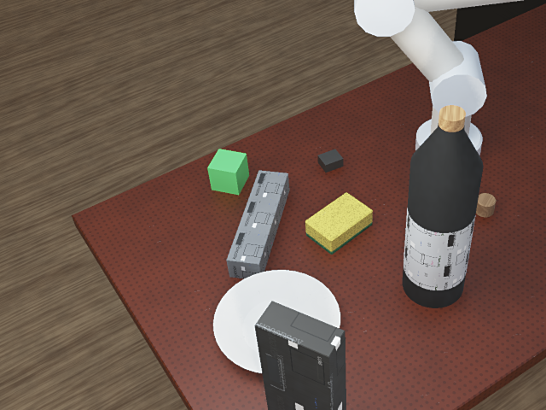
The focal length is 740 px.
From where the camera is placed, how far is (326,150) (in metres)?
1.29

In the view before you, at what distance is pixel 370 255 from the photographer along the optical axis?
111.6cm

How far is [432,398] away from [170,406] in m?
0.97

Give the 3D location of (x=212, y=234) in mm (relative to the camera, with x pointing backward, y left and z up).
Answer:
(-1173, 96, -46)

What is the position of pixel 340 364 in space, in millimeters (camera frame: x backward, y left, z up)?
(-826, -76, -177)

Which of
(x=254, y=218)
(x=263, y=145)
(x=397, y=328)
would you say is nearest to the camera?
(x=397, y=328)

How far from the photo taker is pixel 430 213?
0.91 m

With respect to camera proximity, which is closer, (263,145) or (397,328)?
(397,328)

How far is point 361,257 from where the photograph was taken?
3.658ft

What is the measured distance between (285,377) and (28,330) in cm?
129.6

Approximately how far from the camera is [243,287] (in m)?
1.07

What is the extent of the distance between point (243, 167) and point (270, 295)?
25.2cm

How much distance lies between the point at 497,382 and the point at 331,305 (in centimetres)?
24.2

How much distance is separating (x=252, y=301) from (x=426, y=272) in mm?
250

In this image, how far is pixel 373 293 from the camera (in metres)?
1.06

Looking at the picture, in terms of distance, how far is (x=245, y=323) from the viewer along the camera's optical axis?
104.2cm

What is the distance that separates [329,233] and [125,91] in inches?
69.08

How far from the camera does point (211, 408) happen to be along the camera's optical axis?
3.137 feet

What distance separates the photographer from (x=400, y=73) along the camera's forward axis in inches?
56.66

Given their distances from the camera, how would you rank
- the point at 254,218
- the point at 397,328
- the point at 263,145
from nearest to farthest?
the point at 397,328
the point at 254,218
the point at 263,145

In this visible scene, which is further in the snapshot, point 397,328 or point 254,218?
point 254,218

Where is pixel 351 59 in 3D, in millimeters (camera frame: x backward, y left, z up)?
(-2733, -288, 536)
